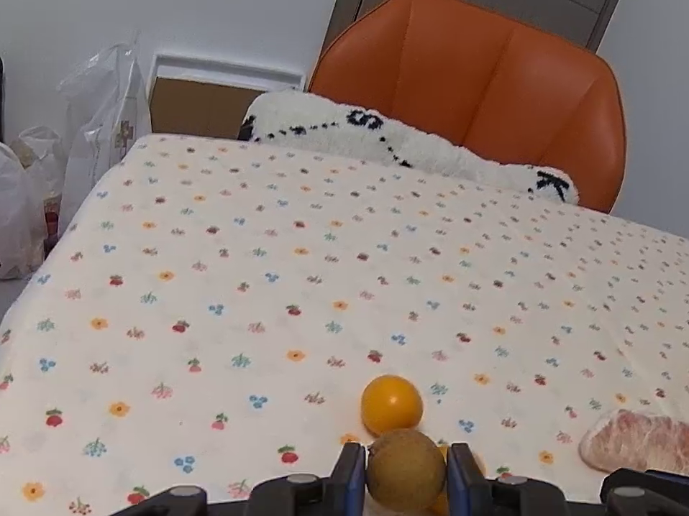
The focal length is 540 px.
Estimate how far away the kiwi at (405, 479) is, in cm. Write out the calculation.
Physical span ≈ 2.4 cm
Opposite edges: (405, 429), (405, 511)
Span in pixels = 511 - 429 = 82 px
Distance from the camera = focal length × physical span / span in pixels = 540 × 2.4 / 82 = 15.8 cm
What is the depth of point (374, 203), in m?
0.382
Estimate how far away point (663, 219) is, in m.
1.355
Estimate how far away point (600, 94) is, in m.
0.720
